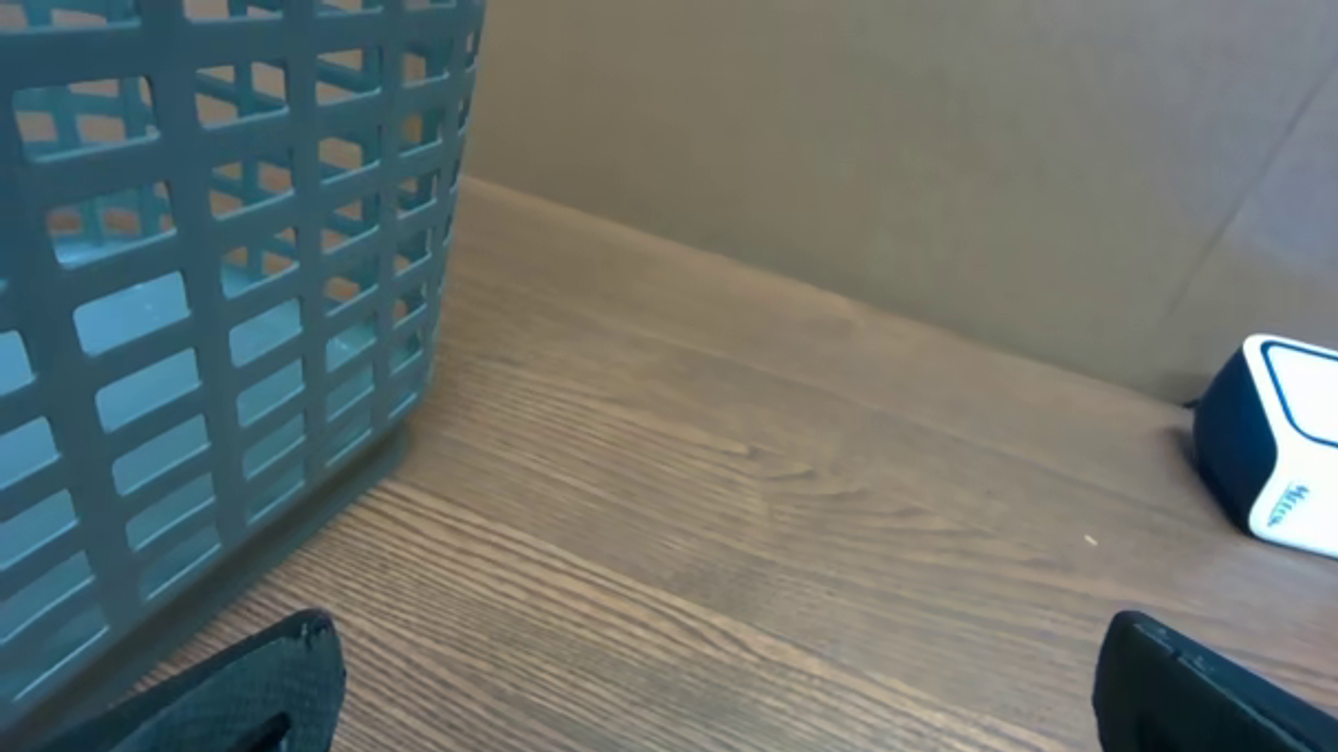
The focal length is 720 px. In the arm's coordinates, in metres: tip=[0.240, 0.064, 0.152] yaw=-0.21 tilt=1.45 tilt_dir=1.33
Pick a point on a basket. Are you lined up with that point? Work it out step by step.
Basket: pixel (232, 133)
Going straight down, the gripper lands: below the image
Gap right in the image ≈ -0.121 m
Gap up in the image ≈ 0.118 m
Image right, in the arm's axes = (cos(yaw), sin(yaw)) = (cos(-0.21), sin(-0.21)) = (0.978, -0.208)
Image up, in the arm's axes = (-sin(yaw), cos(yaw)) = (0.208, 0.978)
Move = gap right × image right + gap up × image up = -0.121 × (0.978, -0.208) + 0.118 × (0.208, 0.978) = (-0.094, 0.141) m
Goal = tip + move = (0.240, 0.064) + (-0.094, 0.141) = (0.146, 0.205) m
Distance to move = √((-0.094)² + 0.141²) = 0.169 m
Lined up (within 0.02 m)? 0.169 ≥ 0.02, so no
